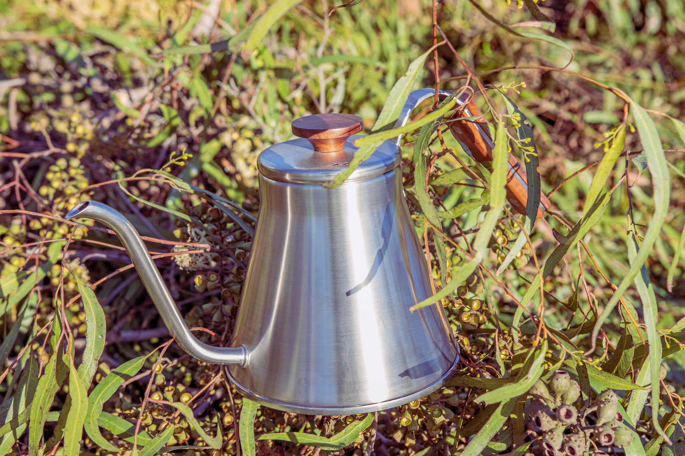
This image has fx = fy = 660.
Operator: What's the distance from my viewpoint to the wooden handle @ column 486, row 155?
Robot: 47.0 cm
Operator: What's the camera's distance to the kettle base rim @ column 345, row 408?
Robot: 41.7 cm
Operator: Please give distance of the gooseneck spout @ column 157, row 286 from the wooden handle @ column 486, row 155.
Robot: 24.3 cm
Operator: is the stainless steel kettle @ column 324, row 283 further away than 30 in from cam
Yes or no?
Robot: no
